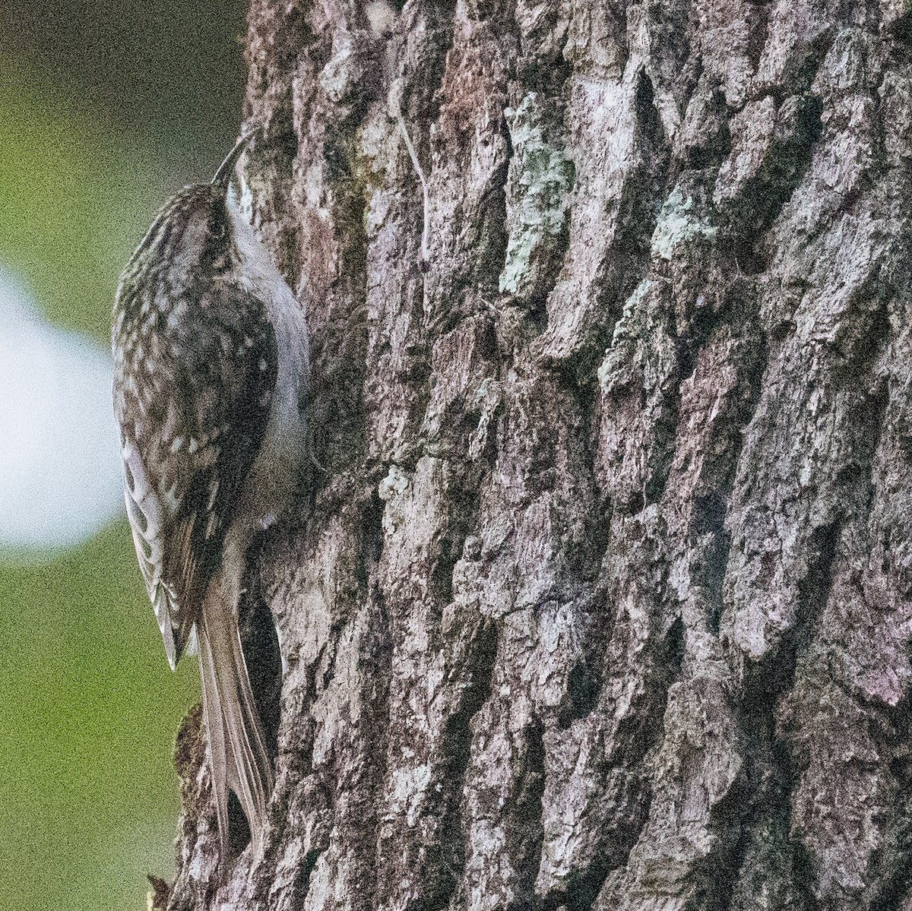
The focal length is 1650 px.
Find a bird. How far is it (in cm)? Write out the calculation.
Pixel: (210, 450)
Edge pixels: (226, 855), (232, 150)
Apparent size = √((232 − 226)² + (855 − 150)²) = 705 px
Actual size ≈ 11.8 cm
Distance = focal length × actual size / apparent size = 1650 × 11.8 / 705 = 27.6 cm
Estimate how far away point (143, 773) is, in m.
0.32
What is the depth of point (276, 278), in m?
0.26
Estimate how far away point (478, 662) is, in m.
0.21
